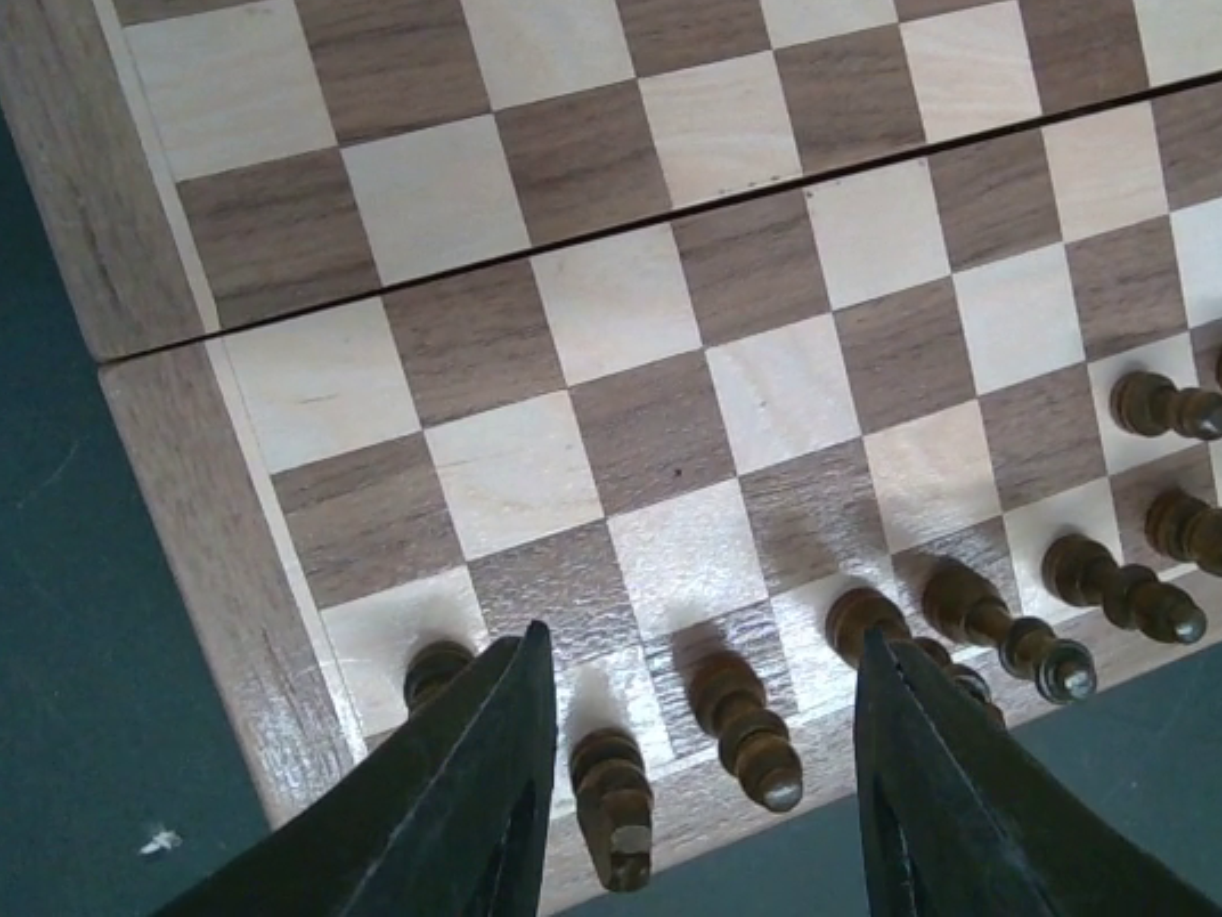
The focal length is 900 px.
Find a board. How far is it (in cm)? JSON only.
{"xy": [429, 83], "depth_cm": 17.8}
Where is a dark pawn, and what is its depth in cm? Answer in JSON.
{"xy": [1081, 573], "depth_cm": 21.1}
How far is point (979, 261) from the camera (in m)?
0.21
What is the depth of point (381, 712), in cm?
18.7
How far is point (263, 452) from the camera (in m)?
0.18
